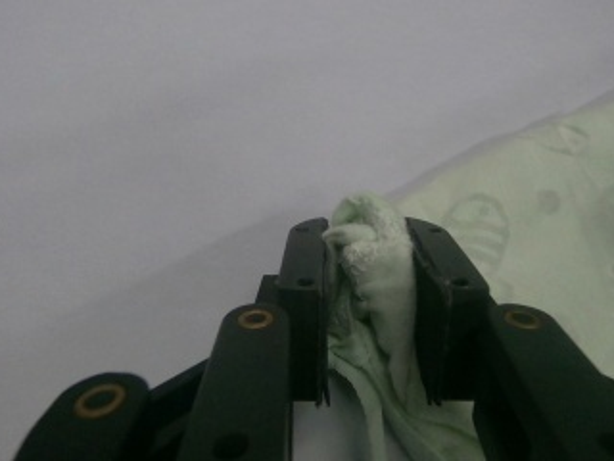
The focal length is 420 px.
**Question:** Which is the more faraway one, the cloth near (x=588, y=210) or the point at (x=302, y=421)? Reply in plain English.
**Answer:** Ranking the cloth near (x=588, y=210) and the point at (x=302, y=421) by depth, the farther comes out as the cloth near (x=588, y=210).

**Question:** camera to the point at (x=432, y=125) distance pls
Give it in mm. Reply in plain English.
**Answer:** The range from the camera to the point at (x=432, y=125) is 142mm.

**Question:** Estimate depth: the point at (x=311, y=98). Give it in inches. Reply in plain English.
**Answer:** The point at (x=311, y=98) is at a depth of 5.5in.

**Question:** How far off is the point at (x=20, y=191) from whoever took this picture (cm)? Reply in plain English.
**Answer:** From the viewpoint of this photo, the point at (x=20, y=191) is 10.8cm away.

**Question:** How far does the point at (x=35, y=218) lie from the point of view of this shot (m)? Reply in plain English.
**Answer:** The range from the camera to the point at (x=35, y=218) is 0.105m.

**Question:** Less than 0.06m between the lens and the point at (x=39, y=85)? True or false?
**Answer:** False

